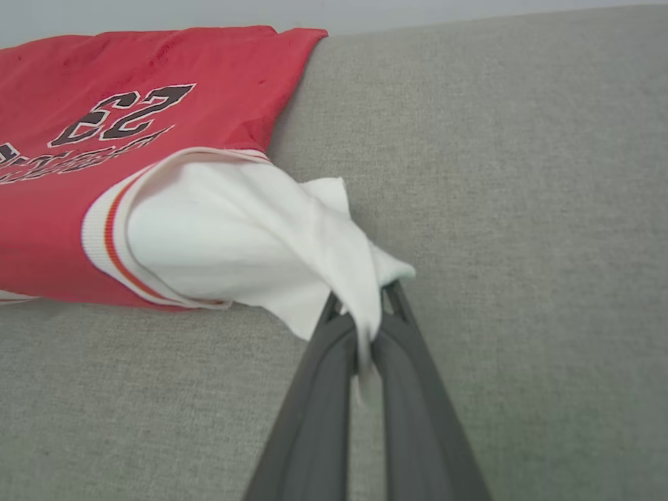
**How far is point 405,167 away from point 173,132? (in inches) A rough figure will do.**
6

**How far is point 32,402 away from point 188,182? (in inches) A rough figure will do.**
5

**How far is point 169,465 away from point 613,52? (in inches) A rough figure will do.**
14

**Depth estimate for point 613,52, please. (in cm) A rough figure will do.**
23

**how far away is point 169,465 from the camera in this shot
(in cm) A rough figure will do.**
15

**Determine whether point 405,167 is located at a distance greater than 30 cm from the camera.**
no

